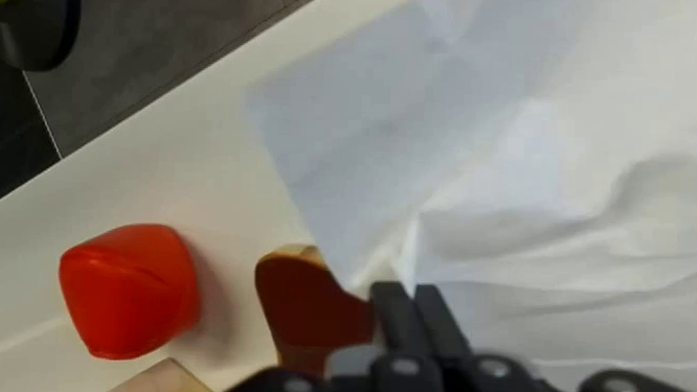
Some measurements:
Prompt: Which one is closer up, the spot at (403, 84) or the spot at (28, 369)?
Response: spot at (403, 84)

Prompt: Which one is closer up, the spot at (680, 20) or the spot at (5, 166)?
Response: spot at (680, 20)

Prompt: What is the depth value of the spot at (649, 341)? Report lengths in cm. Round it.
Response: 19

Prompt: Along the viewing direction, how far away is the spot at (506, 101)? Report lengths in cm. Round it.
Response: 18

